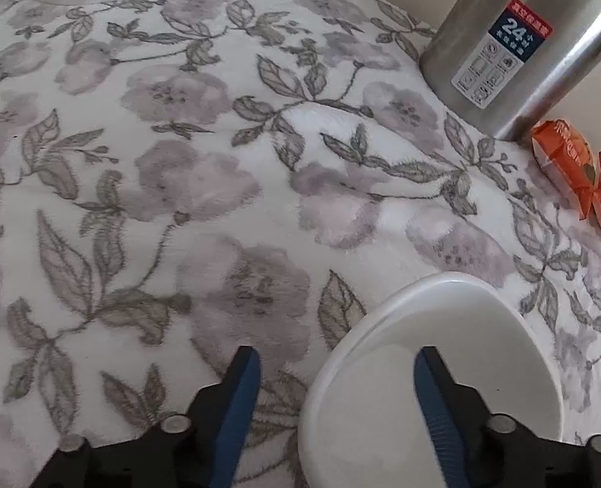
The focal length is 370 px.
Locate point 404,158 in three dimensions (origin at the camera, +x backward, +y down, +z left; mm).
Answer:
(-233, -58, -68)

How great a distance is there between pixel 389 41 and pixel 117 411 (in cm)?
35.5

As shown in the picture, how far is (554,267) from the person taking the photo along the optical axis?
22.8cm

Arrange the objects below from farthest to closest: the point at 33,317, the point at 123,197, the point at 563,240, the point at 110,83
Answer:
1. the point at 563,240
2. the point at 110,83
3. the point at 123,197
4. the point at 33,317

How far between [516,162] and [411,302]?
22.7 cm

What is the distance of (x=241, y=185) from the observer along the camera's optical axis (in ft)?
0.641

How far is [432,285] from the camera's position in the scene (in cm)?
12.7

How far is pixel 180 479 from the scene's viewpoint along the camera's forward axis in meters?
0.061

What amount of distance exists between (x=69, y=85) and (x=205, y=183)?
0.446 feet

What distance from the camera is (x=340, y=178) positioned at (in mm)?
213

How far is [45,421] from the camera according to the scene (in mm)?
123

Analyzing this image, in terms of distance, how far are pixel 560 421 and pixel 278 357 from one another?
135 millimetres

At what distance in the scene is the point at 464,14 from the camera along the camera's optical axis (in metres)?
0.225

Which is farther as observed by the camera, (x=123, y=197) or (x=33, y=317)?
(x=123, y=197)

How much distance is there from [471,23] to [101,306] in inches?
12.07

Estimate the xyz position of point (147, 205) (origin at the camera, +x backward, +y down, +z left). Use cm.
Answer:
(-17.8, -2.1, 8.0)

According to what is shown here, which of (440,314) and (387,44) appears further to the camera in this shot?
(387,44)

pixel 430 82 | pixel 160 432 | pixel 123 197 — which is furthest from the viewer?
pixel 430 82

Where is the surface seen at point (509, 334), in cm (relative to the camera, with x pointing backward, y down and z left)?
(-13.4, 3.8, -8.9)

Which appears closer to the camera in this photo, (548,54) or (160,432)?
(160,432)

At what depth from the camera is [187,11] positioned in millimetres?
257

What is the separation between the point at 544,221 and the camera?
0.802 ft

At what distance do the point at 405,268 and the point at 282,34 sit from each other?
8.39 inches
